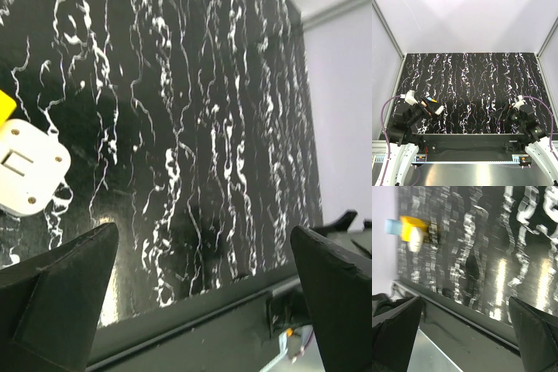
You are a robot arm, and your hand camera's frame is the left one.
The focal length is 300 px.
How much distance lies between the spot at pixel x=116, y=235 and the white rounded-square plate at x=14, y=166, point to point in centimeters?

Around 12.8 cm

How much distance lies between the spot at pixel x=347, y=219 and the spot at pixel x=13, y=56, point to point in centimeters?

Around 50.1 cm

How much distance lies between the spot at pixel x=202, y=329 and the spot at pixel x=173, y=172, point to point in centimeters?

Around 22.2 cm

